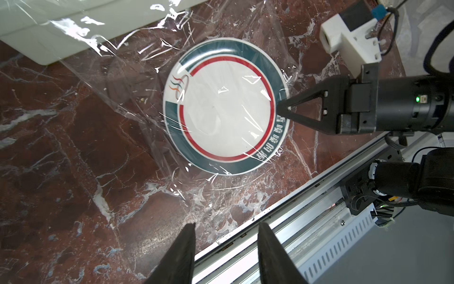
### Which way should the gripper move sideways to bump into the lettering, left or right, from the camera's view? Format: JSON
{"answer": "right"}

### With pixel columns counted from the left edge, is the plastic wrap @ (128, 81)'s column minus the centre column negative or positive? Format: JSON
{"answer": "negative"}

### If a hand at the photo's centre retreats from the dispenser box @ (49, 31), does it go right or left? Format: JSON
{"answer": "right"}

